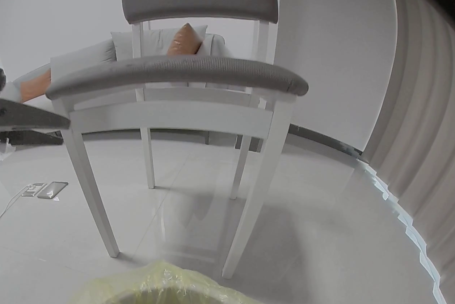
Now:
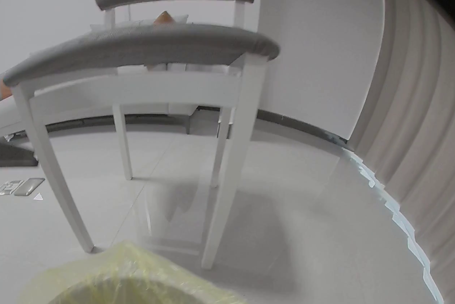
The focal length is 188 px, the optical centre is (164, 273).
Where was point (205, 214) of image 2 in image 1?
[225, 224]
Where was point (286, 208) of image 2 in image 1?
[302, 221]
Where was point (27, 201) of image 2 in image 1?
[50, 204]
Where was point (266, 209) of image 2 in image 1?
[283, 221]
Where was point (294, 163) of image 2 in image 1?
[310, 175]
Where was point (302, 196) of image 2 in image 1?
[318, 208]
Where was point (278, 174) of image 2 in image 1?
[295, 186]
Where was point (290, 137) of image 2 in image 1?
[305, 148]
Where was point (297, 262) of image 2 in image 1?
[311, 274]
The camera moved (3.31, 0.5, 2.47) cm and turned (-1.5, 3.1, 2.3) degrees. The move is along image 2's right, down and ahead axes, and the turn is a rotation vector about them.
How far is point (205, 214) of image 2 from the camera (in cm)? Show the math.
Match in image 1: (225, 224)
Lens distortion: small
With the camera's turn undone = (225, 224) rotated by (1.5, -3.1, -2.3) degrees = (212, 217)
Disparity in x = 212 - 205 = 7 px, too small to triangulate
Depth by eye ~ 57.9 cm
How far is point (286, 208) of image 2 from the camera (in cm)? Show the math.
Match in image 1: (302, 221)
Lens distortion: too large to triangulate
Depth by eye ~ 59.8 cm
